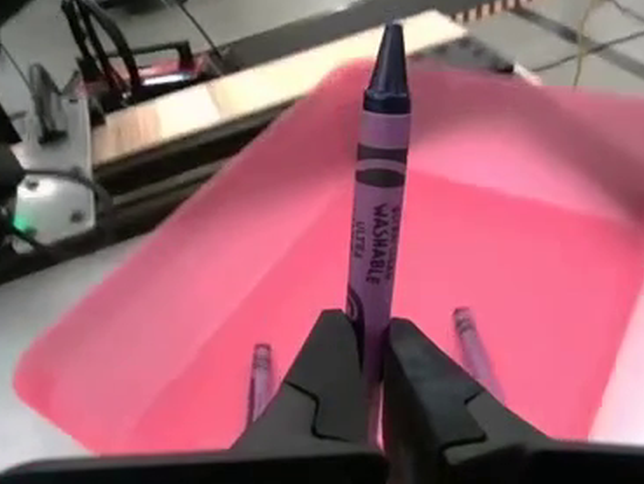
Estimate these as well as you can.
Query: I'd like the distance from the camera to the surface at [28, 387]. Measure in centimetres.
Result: 20.8 centimetres
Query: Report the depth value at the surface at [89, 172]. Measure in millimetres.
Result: 382 millimetres
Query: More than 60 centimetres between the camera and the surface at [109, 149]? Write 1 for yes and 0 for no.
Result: 0
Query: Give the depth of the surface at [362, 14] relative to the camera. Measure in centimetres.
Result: 248.6 centimetres
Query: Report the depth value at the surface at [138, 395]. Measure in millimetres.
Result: 261 millimetres
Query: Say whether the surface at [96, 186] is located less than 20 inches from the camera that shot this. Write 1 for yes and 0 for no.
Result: 1
